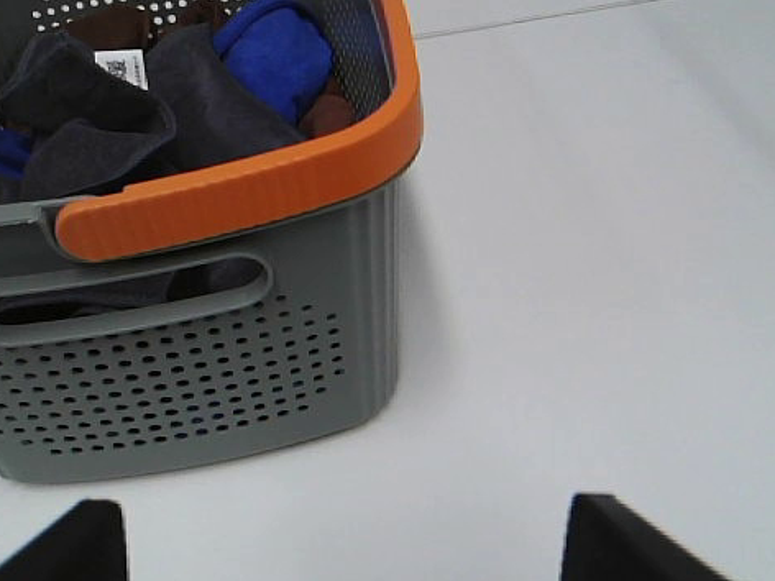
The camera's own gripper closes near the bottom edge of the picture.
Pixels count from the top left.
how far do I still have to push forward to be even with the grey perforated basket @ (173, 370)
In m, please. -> 0.231
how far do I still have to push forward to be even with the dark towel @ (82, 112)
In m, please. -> 0.355
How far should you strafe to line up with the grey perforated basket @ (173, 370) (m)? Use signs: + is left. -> 0.071
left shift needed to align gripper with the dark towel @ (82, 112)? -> Yes
